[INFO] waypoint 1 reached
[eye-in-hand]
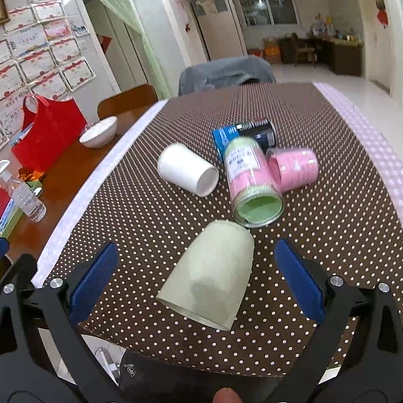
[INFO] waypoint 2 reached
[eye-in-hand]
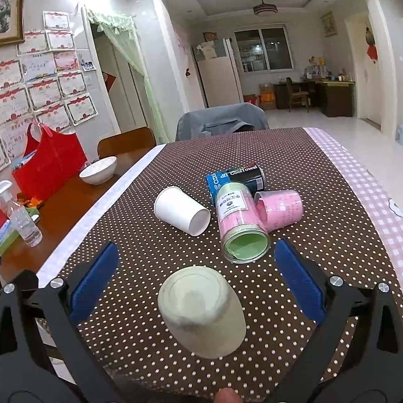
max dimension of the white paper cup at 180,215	4.1 inches
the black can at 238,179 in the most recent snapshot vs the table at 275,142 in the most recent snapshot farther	the table
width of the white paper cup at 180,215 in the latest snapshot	2.3 inches
